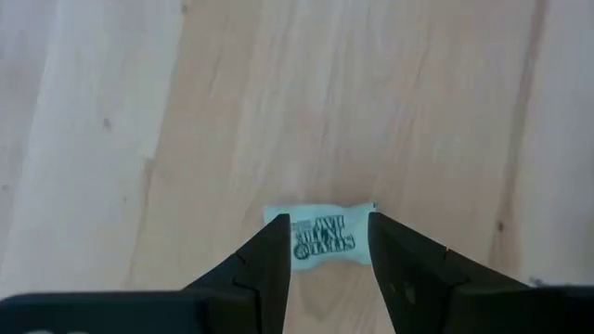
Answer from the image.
sideways + vertical offset from gripper axis to the pale green sachet at (x=329, y=226)
Report lengths in inches. Answer in JSON. Positive means right and down.
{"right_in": 0.2, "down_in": 1.1}

What is the distance between the camera and the pale green sachet at (x=329, y=226), in inches? Answer in JSON.
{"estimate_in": 6.3}

